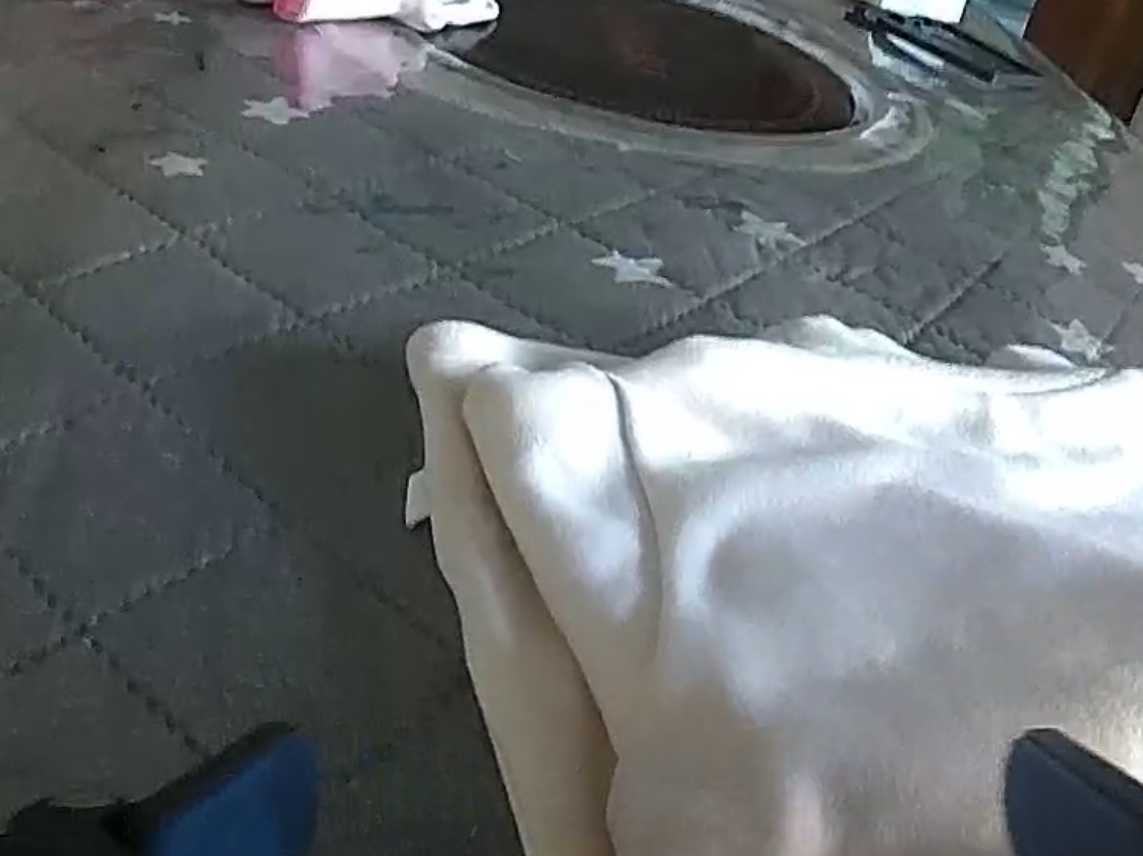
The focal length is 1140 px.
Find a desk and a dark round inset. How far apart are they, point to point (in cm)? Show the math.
Desk: pixel (43, 339), depth ≈ 25.1 cm
Dark round inset: pixel (655, 80), depth ≈ 51.1 cm
Offset across the image ≈ 21.1 cm
Depth offset = 51.1 − 25.1 = 26.0 cm
Straight-line distance = √(offset across the image² + depth offset²) = √(21.1² + 26.0²) = 33.5 cm
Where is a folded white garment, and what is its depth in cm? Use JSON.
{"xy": [899, 614], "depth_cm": 21.7}
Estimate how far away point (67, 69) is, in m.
0.38
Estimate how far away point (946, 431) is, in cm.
28.1
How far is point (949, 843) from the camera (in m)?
0.17
